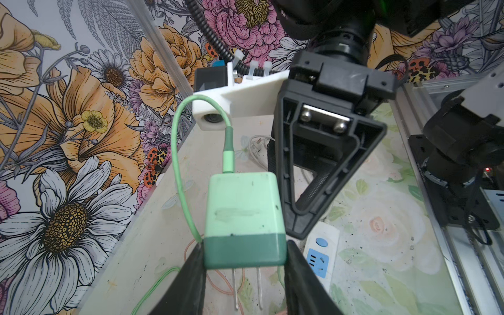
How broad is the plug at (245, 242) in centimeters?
3.9 centimetres.

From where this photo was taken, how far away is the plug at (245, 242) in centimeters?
8.4 centimetres.

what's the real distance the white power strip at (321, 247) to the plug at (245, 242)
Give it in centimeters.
29.6 centimetres.

